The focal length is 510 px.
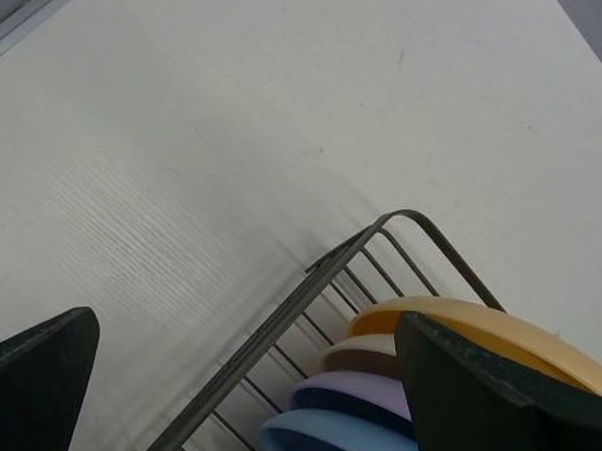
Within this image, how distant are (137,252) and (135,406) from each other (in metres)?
0.100

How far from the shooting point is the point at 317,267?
376 millimetres

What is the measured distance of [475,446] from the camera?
0.096 meters

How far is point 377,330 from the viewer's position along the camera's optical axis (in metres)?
0.291

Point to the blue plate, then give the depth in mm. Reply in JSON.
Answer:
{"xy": [342, 439], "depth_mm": 223}

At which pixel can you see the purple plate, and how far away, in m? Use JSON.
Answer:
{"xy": [355, 395], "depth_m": 0.238}

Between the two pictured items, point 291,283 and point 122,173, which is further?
point 291,283

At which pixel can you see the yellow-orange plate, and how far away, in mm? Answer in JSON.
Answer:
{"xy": [479, 322], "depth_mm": 242}

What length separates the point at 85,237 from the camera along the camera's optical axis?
0.318m

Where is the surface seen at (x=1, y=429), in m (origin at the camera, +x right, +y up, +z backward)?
(-0.057, -0.039, -0.090)

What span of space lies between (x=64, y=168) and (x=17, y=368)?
0.251 m

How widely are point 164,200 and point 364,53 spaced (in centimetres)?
20.8

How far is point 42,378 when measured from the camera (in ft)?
0.351

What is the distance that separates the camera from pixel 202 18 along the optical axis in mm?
373

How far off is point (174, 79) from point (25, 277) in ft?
0.548

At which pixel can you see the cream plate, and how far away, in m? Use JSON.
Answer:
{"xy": [368, 354], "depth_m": 0.261}

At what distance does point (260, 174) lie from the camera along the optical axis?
375 mm

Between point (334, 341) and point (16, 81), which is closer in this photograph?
point (16, 81)

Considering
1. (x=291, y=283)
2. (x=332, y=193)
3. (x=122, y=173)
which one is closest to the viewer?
(x=122, y=173)

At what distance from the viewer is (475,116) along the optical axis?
46.8cm

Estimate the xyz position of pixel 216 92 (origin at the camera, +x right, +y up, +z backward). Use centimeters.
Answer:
(-6.1, 9.5, -37.0)
